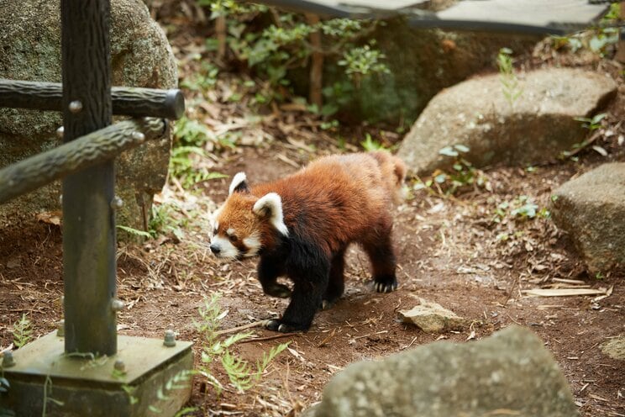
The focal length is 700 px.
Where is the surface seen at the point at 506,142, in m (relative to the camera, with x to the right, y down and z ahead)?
(1.93, -0.66, 6.93)

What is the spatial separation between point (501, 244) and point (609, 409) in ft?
7.69

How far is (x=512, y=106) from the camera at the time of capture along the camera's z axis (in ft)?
22.5

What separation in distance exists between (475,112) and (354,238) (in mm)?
2675

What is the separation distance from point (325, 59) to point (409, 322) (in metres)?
4.51

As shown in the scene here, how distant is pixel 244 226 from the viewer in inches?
181

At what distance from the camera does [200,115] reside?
7.65 meters

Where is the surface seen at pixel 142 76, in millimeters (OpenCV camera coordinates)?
(-1228, -955, 5020)

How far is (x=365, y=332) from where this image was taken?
467cm

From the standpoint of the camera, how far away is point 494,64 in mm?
7727

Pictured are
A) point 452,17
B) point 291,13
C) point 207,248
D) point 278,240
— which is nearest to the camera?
point 452,17

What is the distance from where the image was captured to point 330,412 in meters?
2.51

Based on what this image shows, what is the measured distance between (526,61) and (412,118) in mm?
1399

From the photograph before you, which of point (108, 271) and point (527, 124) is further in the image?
point (527, 124)

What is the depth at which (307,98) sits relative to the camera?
28.0 feet

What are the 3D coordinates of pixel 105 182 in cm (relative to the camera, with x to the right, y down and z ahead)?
(-89, -11, 298)

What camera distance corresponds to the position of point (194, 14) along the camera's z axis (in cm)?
891

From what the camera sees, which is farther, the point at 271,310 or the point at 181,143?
the point at 181,143

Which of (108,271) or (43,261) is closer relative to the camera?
(108,271)

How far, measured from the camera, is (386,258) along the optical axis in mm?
5297

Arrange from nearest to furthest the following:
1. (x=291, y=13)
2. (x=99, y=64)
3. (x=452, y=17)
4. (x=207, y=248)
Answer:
(x=99, y=64) < (x=452, y=17) < (x=207, y=248) < (x=291, y=13)

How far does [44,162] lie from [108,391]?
1006mm

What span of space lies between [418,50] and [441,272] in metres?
3.24
